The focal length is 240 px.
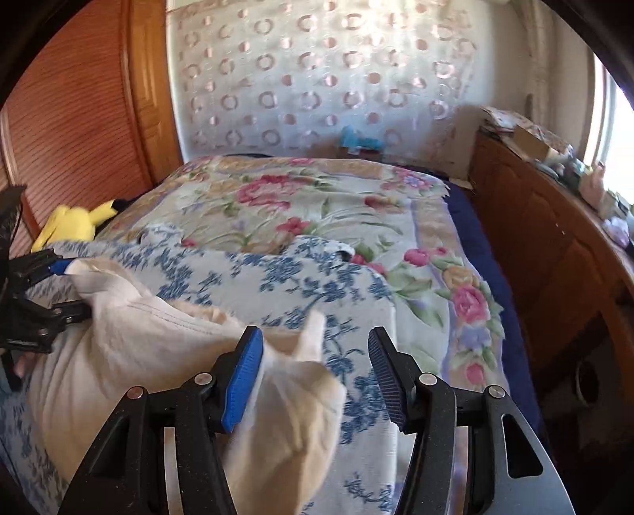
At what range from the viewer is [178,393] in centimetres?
6.5

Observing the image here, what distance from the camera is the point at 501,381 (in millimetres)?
350

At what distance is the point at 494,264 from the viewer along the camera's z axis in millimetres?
616

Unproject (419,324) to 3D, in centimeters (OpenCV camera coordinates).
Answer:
(21.5, 11.4, 47.7)

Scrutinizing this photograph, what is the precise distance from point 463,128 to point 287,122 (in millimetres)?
1284

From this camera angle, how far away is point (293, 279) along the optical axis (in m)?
0.22

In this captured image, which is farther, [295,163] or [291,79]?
[291,79]

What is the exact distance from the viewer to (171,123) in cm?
149.5

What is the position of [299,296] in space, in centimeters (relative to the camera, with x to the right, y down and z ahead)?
(-1.5, 2.2, 20.8)

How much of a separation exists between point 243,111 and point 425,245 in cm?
164.3

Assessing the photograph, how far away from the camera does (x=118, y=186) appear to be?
31.30 inches

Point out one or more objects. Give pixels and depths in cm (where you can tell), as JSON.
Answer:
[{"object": "wooden cabinet run", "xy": [555, 238]}, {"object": "wooden wardrobe", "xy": [71, 119]}, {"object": "pink-flowered quilt", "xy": [301, 206], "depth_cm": 82.2}, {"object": "yellow plush toy", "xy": [75, 222]}]

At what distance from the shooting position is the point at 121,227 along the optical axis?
0.65 metres

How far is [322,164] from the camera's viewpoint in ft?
3.49

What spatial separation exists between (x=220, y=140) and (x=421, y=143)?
1.55 metres

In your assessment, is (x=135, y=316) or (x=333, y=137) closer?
(x=135, y=316)

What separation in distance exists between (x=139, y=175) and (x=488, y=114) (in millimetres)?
2083

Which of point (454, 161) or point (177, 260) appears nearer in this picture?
point (177, 260)
